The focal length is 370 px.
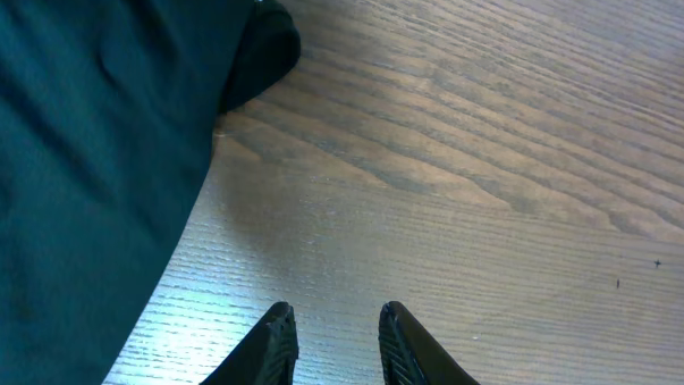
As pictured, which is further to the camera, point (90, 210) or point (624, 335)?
point (624, 335)

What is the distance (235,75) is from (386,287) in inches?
5.68

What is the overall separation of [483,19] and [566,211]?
0.140m

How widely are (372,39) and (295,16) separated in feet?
0.155

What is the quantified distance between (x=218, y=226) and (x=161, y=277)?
0.038 meters

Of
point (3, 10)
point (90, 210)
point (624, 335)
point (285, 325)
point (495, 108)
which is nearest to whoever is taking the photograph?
point (285, 325)

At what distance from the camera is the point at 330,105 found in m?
0.213

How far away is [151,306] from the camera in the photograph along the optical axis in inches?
7.35

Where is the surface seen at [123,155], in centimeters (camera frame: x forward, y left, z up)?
(17.0, 10.3, 1.8)

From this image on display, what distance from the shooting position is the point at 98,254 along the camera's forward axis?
0.173 m

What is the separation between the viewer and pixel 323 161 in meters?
0.211

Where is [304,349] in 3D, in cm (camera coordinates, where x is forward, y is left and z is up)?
(20.5, 2.1, -8.7)

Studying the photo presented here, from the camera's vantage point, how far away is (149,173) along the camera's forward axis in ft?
0.582

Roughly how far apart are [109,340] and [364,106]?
0.182 m

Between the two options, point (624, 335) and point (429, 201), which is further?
point (624, 335)

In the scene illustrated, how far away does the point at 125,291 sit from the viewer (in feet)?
0.589

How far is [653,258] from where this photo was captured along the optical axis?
26.8 centimetres

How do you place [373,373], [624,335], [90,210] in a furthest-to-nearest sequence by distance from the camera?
[624,335]
[373,373]
[90,210]

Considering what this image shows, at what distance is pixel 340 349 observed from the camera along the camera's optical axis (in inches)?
8.27

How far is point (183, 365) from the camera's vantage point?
0.190m

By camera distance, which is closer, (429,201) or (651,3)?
(429,201)

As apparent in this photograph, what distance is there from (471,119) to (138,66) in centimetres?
18.9

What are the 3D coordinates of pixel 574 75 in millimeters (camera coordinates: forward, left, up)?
(256, -162, 82)
